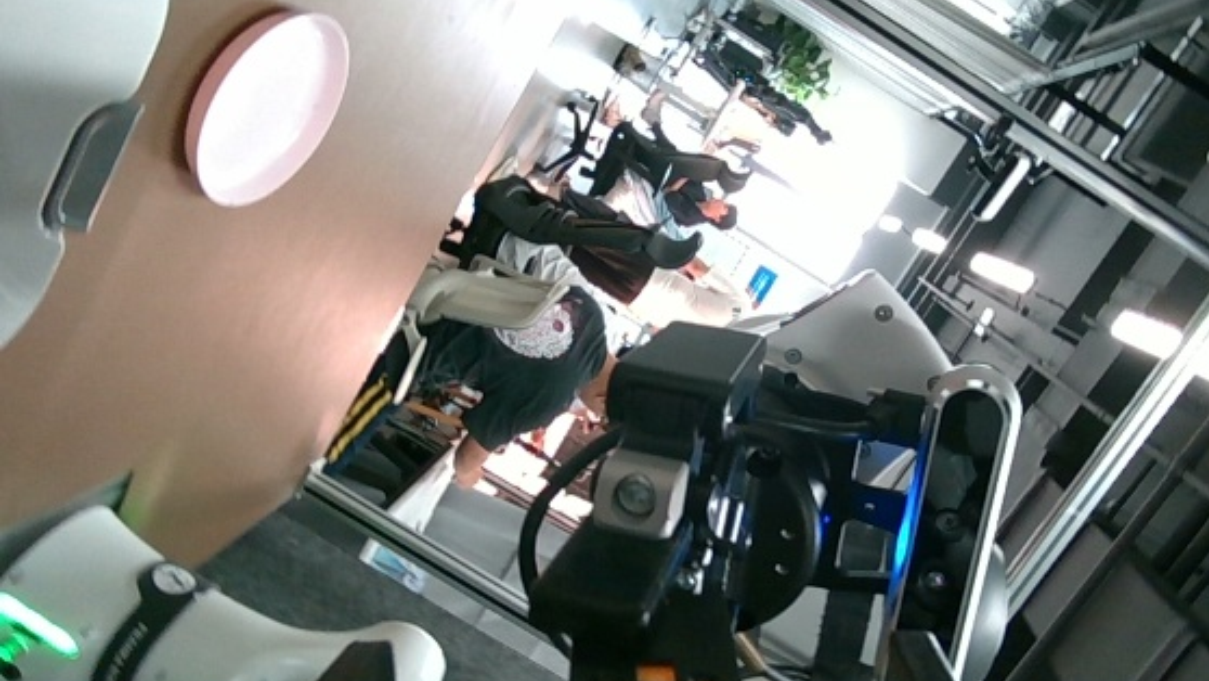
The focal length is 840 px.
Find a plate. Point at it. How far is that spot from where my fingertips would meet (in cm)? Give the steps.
Where the fingertips would meet: at (647, 654), depth ≈ 16.4 cm
Plate: at (267, 100), depth ≈ 73.0 cm
Forward = object depth − fingertip depth = 73.0 − 16.4 = 56.6 cm
Right of the fingertips ≈ -36.8 cm
Down from the fingertips ≈ -26.9 cm
Total distance = √(forward² + right² + down²) = √(56.6² + (-36.8)² + (-26.9)²) = 72.7 cm
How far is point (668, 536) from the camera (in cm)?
26.2
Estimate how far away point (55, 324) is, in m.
0.651
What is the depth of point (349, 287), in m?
1.196
